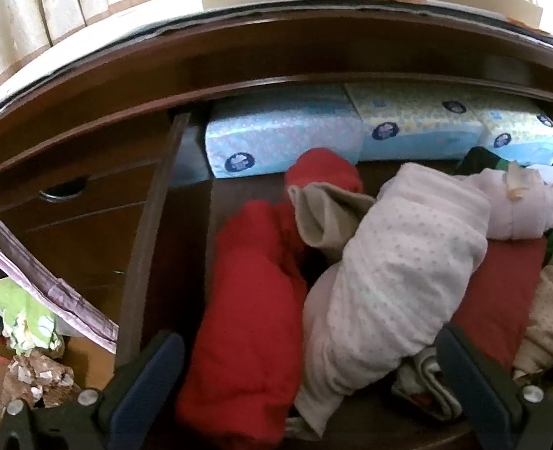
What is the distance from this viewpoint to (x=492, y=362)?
0.222ft

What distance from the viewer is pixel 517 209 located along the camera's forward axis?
0.441 feet

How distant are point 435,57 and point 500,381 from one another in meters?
0.185

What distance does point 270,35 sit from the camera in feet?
0.475

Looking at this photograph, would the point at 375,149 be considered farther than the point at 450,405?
Yes

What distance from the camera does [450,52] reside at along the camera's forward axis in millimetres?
150

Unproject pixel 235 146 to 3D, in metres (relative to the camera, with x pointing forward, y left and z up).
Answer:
(0.241, 0.034, 0.064)

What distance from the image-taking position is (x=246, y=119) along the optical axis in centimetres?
23.5

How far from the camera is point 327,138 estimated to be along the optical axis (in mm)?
241

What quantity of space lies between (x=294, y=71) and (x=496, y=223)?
0.150m

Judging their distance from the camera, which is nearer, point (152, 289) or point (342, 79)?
point (152, 289)

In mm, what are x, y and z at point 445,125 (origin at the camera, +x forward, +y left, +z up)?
(230, -148, 91)

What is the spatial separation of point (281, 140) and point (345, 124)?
0.054 m

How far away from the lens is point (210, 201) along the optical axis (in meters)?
0.249

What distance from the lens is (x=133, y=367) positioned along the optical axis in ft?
0.266

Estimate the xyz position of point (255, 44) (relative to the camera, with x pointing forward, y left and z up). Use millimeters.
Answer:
(148, 14, 101)

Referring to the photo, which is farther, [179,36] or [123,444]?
[179,36]

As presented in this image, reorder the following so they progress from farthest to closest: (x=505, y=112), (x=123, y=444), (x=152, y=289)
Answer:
(x=505, y=112)
(x=152, y=289)
(x=123, y=444)

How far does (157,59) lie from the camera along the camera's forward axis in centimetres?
14.8

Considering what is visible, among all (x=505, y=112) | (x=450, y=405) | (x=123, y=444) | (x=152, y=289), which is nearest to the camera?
(x=123, y=444)

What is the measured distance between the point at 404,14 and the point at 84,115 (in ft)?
0.705

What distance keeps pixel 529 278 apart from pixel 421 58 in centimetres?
15.2
